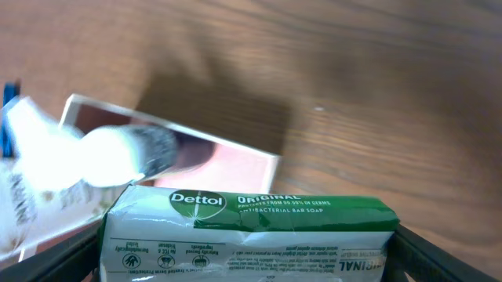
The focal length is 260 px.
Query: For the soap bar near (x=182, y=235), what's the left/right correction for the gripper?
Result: Best guess: 18 mm left.
